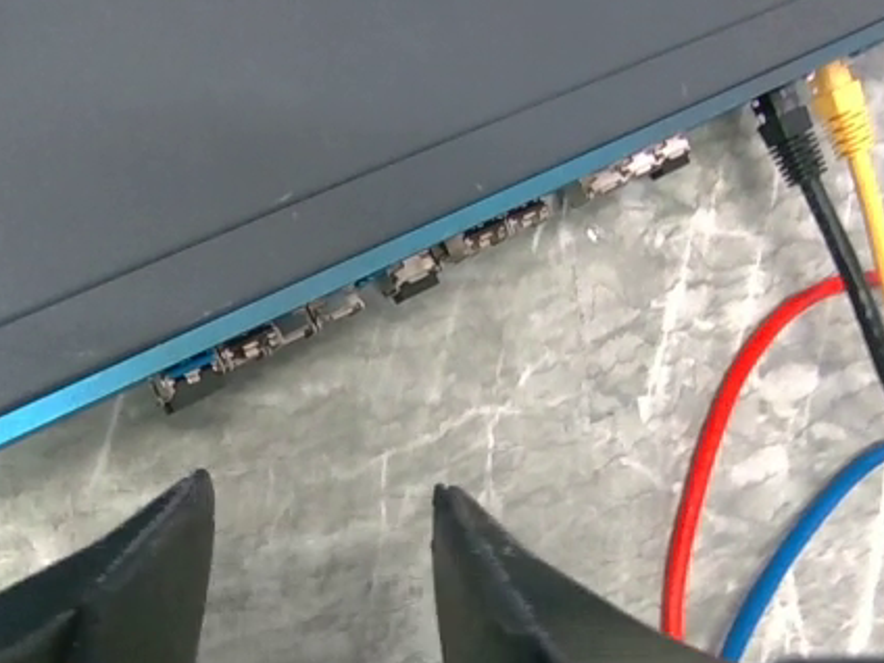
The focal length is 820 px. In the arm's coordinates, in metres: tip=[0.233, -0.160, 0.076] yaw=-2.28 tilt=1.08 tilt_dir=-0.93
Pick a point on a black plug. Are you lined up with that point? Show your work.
Black plug: pixel (789, 132)
Going straight down, the gripper lands at: (237, 507)
Gap right in the image ~ 0.157 m
Gap up in the image ~ 0.115 m
Image right, in the arm's axes = (cos(yaw), sin(yaw)) = (cos(-2.28), sin(-2.28)) = (-0.651, -0.759)
Image up, in the arm's axes = (-sin(yaw), cos(yaw)) = (0.759, -0.651)
Move = gap right * image right + gap up * image up = 0.157 * (-0.651, -0.759) + 0.115 * (0.759, -0.651) = (-0.015, -0.194) m
New position = tip + move = (0.233, -0.160) + (-0.015, -0.194) = (0.218, -0.354) m
Distance to move = sqrt((-0.015)**2 + (-0.194)**2) = 0.195 m
Lined up (within 0.02 m)? 0.195 >= 0.02, so no
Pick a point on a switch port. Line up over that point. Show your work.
Switch port: pixel (820, 65)
Going straight down, the gripper lands at: (237, 507)
Gap right in the image ~ 0.158 m
Gap up in the image ~ 0.130 m
Image right, in the arm's axes = (cos(yaw), sin(yaw)) = (cos(-2.28), sin(-2.28)) = (-0.651, -0.759)
Image up, in the arm's axes = (-sin(yaw), cos(yaw)) = (0.759, -0.651)
Move = gap right * image right + gap up * image up = 0.158 * (-0.651, -0.759) + 0.130 * (0.759, -0.651) = (-0.004, -0.205) m
New position = tip + move = (0.233, -0.160) + (-0.004, -0.205) = (0.229, -0.365) m
Distance to move = sqrt((-0.004)**2 + (-0.205)**2) = 0.205 m
Already lined up (within 0.02 m)? 0.205 >= 0.02, so no
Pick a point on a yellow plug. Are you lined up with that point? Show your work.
Yellow plug: pixel (843, 103)
Going straight down, the gripper lands at: (237, 507)
Gap right in the image ~ 0.181 m
Gap up in the image ~ 0.129 m
Image right, in the arm's axes = (cos(yaw), sin(yaw)) = (cos(-2.28), sin(-2.28)) = (-0.651, -0.759)
Image up, in the arm's axes = (-sin(yaw), cos(yaw)) = (0.759, -0.651)
Move = gap right * image right + gap up * image up = 0.181 * (-0.651, -0.759) + 0.129 * (0.759, -0.651) = (-0.020, -0.221) m
New position = tip + move = (0.233, -0.160) + (-0.020, -0.221) = (0.213, -0.381) m
Distance to move = sqrt((-0.020)**2 + (-0.221)**2) = 0.222 m
Lined up (within 0.02 m)? 0.222 >= 0.02, so no
